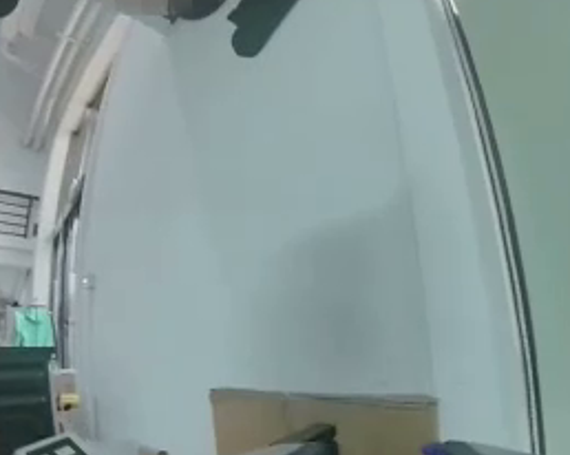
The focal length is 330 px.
Give me the depth of the spot at (544, 219). 19.4in
Please verify whether the lens is less than 13in from the spot at (341, 107). Write 1 for yes and 0 for no. 0
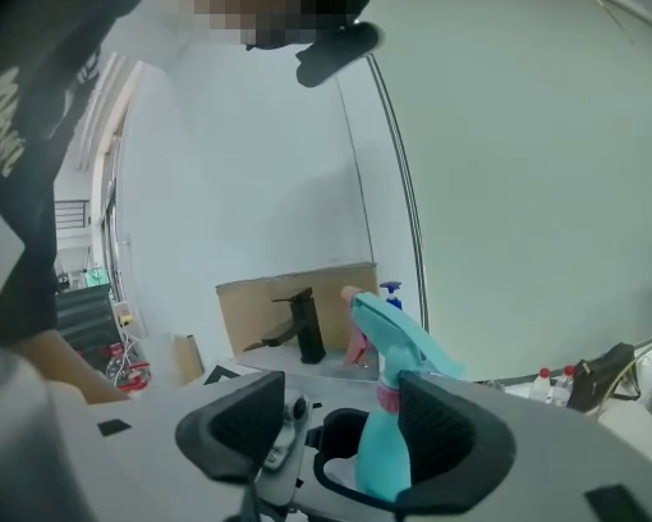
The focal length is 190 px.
Give me the depth of the cardboard sheet at pixel (243, 314). 25.3in
Please verify whether the lens is less than 40in from the spot at (485, 296). Write 1 for yes and 0 for no. 1
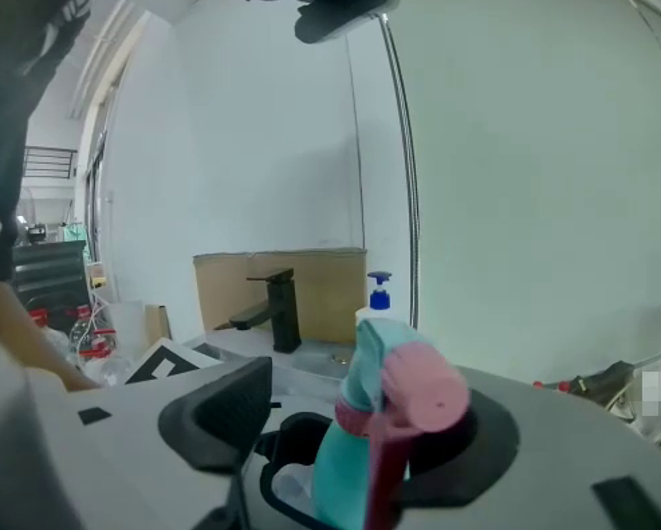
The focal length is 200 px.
Give me the depth of the spot at (325, 109). 16.7in
Please verify whether the lens is less than 7in from the black faucet at pixel (272, 309). Write 1 for yes and 0 for no. 0
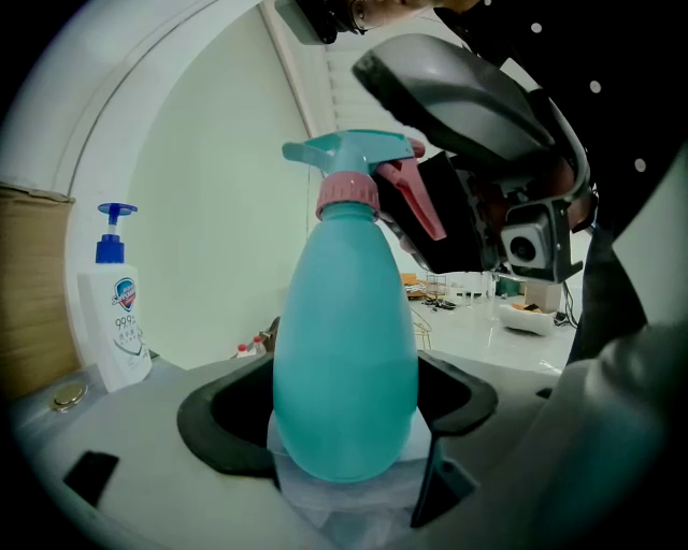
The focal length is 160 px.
Give me the depth of the teal spray bottle at pixel (345, 355). 2.3in
Please verify whether the lens is less than 2.1in from the pink collar at pixel (347, 193). Write 1 for yes and 0 for no. 0
